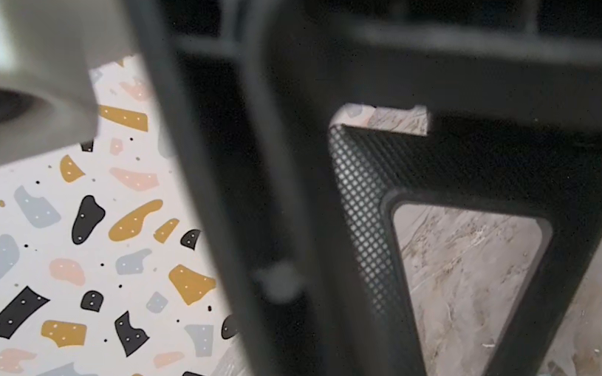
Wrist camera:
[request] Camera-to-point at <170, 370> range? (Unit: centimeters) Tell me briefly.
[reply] Its depth is about 63.4 cm.
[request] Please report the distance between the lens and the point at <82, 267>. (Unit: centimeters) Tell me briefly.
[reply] The point at <82, 267> sits about 60.5 cm away.
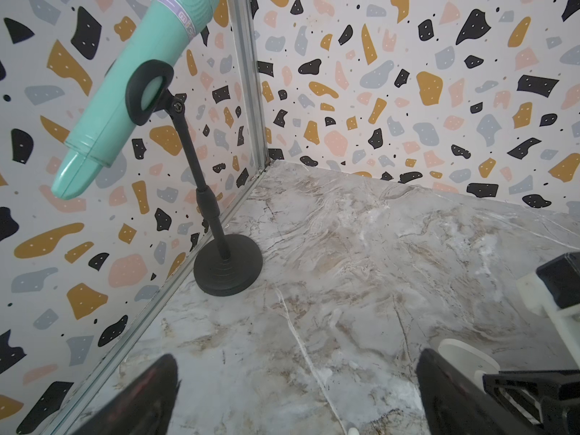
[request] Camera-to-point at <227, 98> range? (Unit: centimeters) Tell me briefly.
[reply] Its depth is about 51.0 cm.
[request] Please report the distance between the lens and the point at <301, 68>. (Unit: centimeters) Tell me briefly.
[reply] The point at <301, 68> sits about 50.5 cm away.
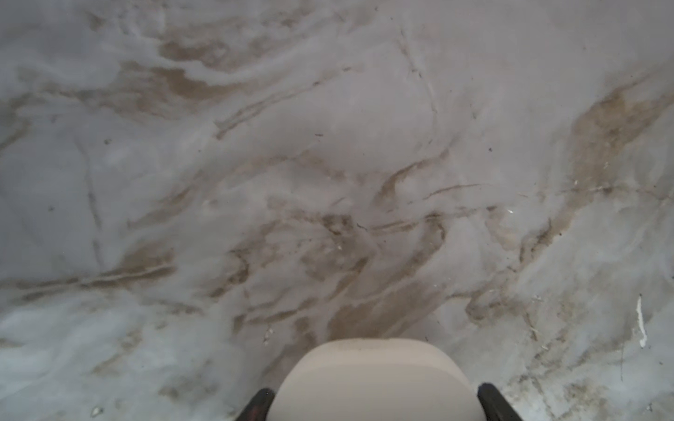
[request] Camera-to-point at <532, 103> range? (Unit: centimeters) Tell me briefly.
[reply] Its depth is about 11.1 cm.
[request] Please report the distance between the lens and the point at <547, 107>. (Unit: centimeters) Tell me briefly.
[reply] The point at <547, 107> sits about 11.1 cm away.
